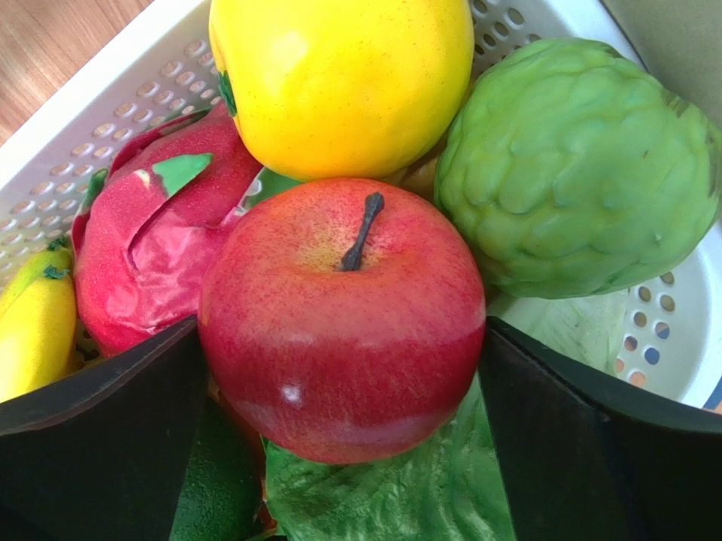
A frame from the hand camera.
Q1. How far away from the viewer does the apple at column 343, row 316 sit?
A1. 4.1in

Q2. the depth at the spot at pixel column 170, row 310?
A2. 6.6in

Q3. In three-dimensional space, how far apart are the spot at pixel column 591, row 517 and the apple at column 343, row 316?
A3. 2.3in

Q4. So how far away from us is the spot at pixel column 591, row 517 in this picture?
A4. 3.2in

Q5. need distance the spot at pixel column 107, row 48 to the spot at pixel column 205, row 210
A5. 2.3in

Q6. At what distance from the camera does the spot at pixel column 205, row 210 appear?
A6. 6.4in

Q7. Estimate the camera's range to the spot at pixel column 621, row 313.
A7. 7.5in

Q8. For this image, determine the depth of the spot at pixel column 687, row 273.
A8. 6.9in

